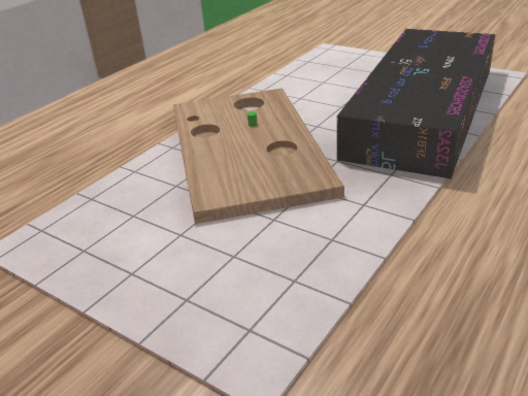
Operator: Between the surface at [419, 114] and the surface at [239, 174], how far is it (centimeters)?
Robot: 15 centimeters
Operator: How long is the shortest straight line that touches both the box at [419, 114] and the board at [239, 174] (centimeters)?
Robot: 1 centimeter
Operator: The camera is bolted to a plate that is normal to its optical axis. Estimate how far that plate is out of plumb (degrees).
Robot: 33°
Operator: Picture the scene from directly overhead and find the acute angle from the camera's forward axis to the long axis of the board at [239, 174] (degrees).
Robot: 9°
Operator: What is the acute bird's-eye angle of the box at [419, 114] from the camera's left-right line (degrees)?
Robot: 65°
